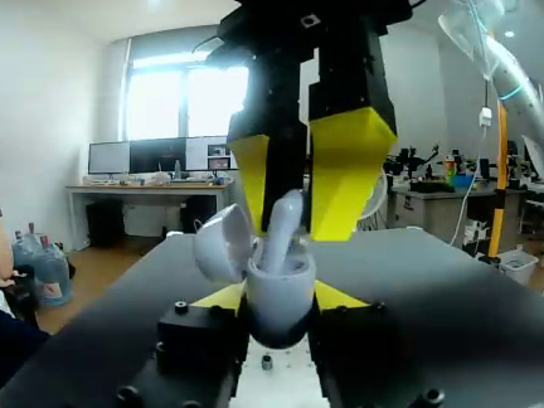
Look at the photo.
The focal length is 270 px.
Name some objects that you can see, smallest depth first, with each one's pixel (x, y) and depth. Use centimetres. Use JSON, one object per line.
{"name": "yellow container", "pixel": [450, 164], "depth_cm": 154.4}
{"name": "white desk", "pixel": [78, 197], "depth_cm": 226.3}
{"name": "computer monitor", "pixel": [108, 158], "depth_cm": 238.1}
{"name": "computer monitor", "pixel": [161, 154], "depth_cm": 241.5}
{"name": "computer monitor", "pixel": [210, 153], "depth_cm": 244.7}

